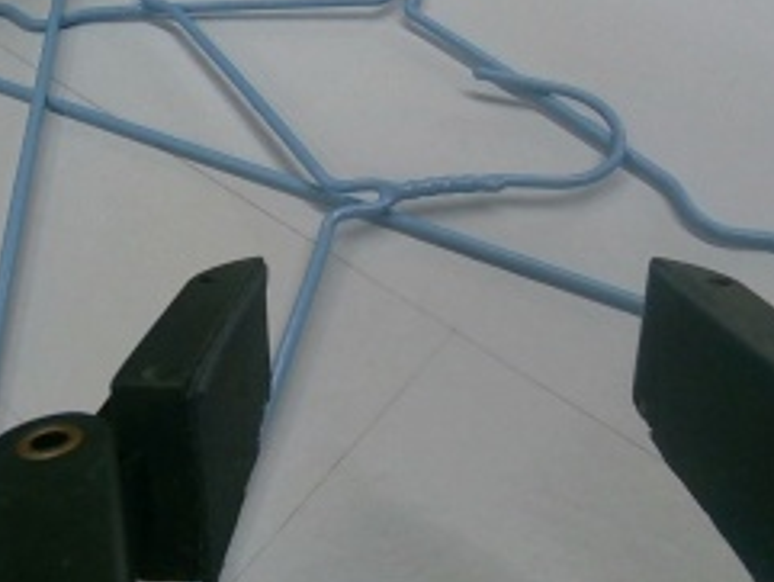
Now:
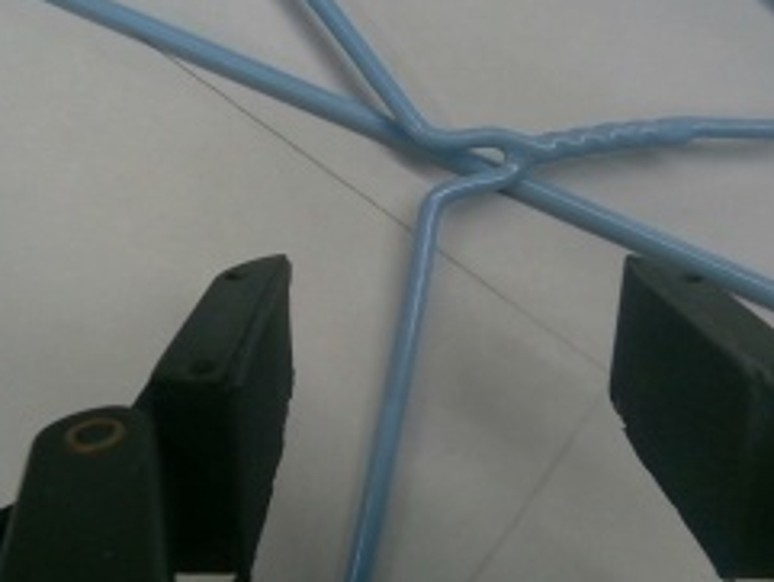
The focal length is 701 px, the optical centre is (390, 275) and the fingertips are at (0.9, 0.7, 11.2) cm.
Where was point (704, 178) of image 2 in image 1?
[516, 213]
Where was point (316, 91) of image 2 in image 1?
[265, 170]
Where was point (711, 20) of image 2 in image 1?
[522, 132]
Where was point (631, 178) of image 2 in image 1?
[466, 212]
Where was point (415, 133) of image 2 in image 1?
[324, 184]
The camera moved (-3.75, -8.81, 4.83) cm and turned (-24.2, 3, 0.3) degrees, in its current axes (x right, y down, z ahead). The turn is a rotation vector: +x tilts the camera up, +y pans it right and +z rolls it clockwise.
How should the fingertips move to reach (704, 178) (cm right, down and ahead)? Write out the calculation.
Match in image 1: (516, 213)
Lens distortion: small
Without the rotation = (516, 213) rotated by (24.2, -3, -0.3) degrees = (492, -116)
Shift in y = -116 - 178 = -294 px
Pixels from centre = -116 - 275 = -391 px
Depth = (focal length · move down - pixels from centre · move ahead) / shift = (701 · (-8.81) - (-391) · 4.83) / (-294) = (-6175.81 - (-1888.53)) / (-294) = -4287.28 / (-294) = 14.6 cm
Right of the camera = (x - centre x) · depth / focal length = (704 - 390) · 14.6 / 701 = 6.5 cm
Down from the camera = (y - centre y) · depth / focal length = (178 - 275) · 14.6 / 701 = -2.0 cm
From the fingertips = (right, down, depth) - fingertips = (6.5, -2.0, 14.6) - (0.9, 0.7, 11.2) = (5.6, -2.7, 3.4) cm
Would the fingertips close on that exact spot? no
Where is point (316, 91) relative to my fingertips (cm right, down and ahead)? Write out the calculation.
Match in image 1: (265, 170)
Lens distortion: small
Without the rotation = (265, 170) rotated by (24.2, -3, -0.3) degrees = (199, -178)
Shift in y = -178 - 91 = -269 px
Pixels from centre = -178 - 275 = -453 px
Depth = (focal length · move down - pixels from centre · move ahead) / shift = (701 · (-8.81) - (-453) · 4.83) / (-269) = (-6175.81 - (-2187.99)) / (-269) = -3987.82 / (-269) = 14.8 cm
Right of the camera = (x - centre x) · depth / focal length = (316 - 390) · 14.8 / 701 = -1.6 cm
Down from the camera = (y - centre y) · depth / focal length = (91 - 275) · 14.8 / 701 = -3.9 cm
From the fingertips = (right, down, depth) - fingertips = (-1.6, -3.9, 14.8) - (0.9, 0.7, 11.2) = (-2.5, -4.6, 3.6) cm
Would the fingertips close on that exact spot? no
